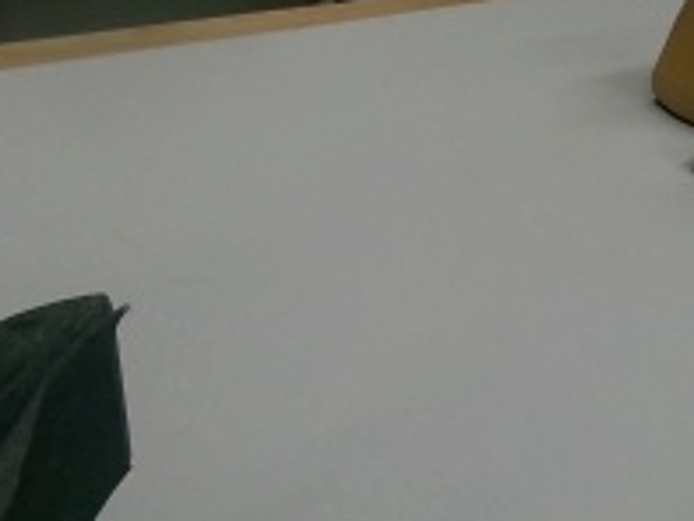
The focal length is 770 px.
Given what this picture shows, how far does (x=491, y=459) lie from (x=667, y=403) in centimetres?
6.1

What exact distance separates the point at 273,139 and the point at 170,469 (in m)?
0.195

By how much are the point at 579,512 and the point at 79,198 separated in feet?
0.713

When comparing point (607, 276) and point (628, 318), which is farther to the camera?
point (607, 276)

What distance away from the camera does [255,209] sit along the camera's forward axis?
0.995 feet

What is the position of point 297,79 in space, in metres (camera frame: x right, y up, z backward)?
(-0.025, 0.097, -0.417)

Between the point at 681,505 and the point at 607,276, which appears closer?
the point at 681,505

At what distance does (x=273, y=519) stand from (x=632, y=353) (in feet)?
0.415

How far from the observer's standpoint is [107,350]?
0.088 m

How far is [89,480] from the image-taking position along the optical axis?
0.277 ft

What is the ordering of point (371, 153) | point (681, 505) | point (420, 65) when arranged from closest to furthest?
point (681, 505) → point (371, 153) → point (420, 65)

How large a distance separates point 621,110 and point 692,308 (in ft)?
0.590

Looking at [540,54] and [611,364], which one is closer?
[611,364]

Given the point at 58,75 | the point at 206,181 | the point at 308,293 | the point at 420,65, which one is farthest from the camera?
the point at 420,65

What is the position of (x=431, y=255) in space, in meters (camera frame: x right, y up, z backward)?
(0.032, 0.002, -0.281)

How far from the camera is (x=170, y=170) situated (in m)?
0.326

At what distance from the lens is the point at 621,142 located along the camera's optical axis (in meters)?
0.372

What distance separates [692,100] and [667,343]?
0.620ft

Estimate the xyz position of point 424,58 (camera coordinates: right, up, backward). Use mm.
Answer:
(47, 120, -457)

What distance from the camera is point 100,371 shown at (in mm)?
86

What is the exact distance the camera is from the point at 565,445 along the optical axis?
8.06 inches

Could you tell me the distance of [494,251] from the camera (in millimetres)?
285

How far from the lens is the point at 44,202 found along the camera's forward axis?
300mm
